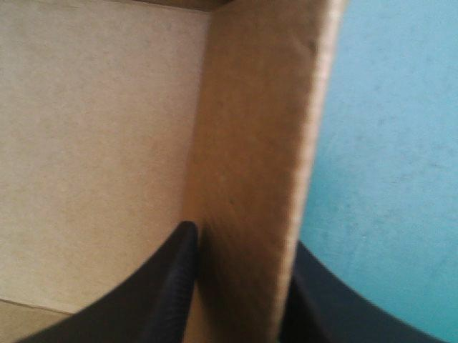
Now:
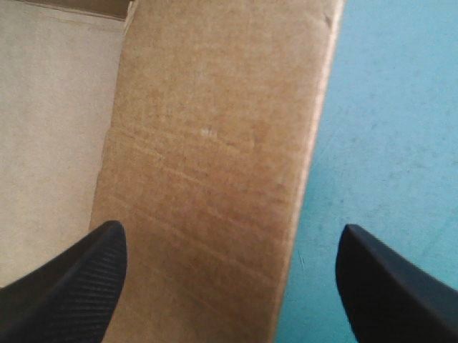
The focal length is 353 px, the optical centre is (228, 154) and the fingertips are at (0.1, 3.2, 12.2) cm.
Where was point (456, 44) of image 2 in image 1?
out of view
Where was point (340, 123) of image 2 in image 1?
[343, 119]
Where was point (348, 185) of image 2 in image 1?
[354, 188]
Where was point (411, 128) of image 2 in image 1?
[424, 123]
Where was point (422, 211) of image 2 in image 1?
[439, 216]
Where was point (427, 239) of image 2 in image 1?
[446, 246]
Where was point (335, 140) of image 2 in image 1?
[338, 139]
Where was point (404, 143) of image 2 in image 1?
[416, 141]
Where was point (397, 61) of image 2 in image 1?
[405, 46]
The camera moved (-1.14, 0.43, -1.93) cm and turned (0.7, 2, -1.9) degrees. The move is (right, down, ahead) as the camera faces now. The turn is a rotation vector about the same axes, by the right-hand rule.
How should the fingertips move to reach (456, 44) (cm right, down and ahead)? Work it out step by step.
In image 1: out of view, so can't triangulate
Depth by eye ≈ 19.7 cm
Right of the camera = (x - centre x) * depth / focal length = (456 - 228) * 19.7 / 353 = 12.7 cm
Down from the camera = (y - centre y) * depth / focal length = (44 - 154) * 19.7 / 353 = -6.1 cm
Offset = (right, down, depth) - fingertips = (12.7, -6.1, 19.7) - (0.1, 3.2, 12.2) = (12.6, -9.3, 7.5) cm
Is that point where the fingertips would close? no
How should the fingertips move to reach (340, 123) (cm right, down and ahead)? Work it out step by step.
In image 1: (343, 119)
Lens distortion: small
Corrected for the turn = (343, 119) rotated by (-0.7, -2, 1.9) degrees = (330, 127)
Shift in x = 330 - 340 = -10 px
Pixels from centre = 330 - 228 = 102 px
Depth = (focal length * move right - pixels from centre * move ahead) / shift = (353 * (-1.14) - 102 * (-1.93)) / (-10) = (-402.42 - (-196.86)) / (-10) = -205.56 / (-10) = 20.6 cm
Right of the camera = (x - centre x) * depth / focal length = (340 - 228) * 20.6 / 353 = 6.5 cm
Down from the camera = (y - centre y) * depth / focal length = (123 - 154) * 20.6 / 353 = -1.8 cm
Offset = (right, down, depth) - fingertips = (6.5, -1.8, 20.6) - (0.1, 3.2, 12.2) = (6.4, -5.0, 8.4) cm
Is that point where the fingertips would close? no
